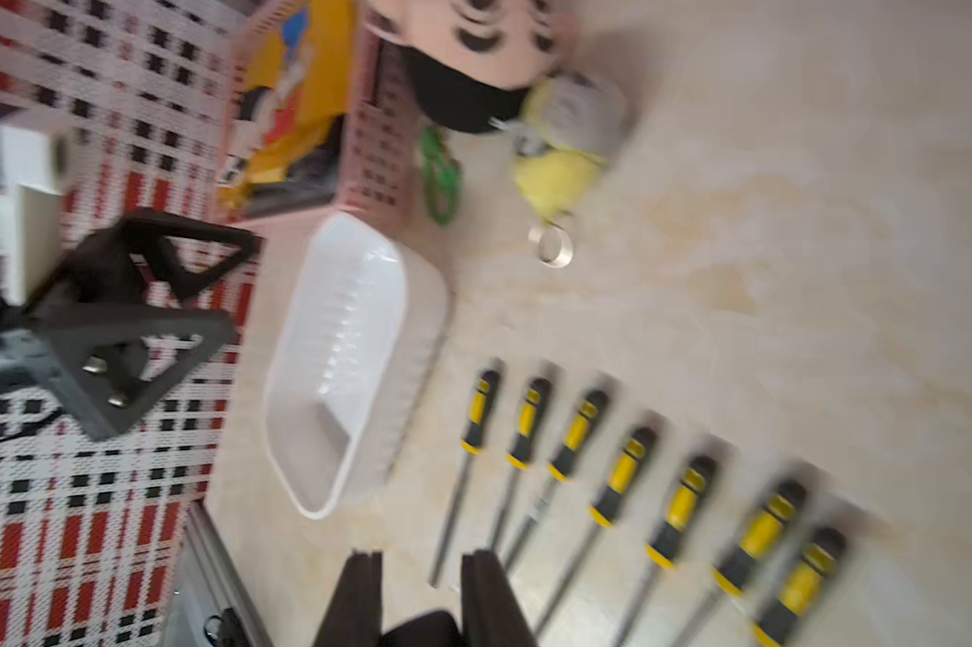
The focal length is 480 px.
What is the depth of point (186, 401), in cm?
77.0
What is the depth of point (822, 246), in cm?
23.5
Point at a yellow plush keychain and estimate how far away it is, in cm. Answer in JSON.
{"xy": [568, 131], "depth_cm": 28.6}
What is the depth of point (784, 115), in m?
0.25
